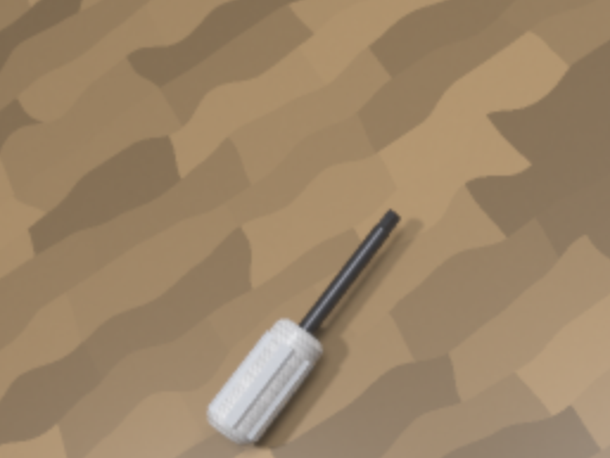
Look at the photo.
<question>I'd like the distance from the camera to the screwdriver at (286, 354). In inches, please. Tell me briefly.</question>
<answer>Somewhere near 14.5 inches.</answer>
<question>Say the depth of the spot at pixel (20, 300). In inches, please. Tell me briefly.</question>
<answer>Maybe 18.2 inches.</answer>
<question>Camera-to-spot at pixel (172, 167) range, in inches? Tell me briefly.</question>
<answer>Around 18.4 inches.</answer>
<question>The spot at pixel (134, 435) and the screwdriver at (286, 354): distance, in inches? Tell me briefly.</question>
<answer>3.7 inches or so.</answer>
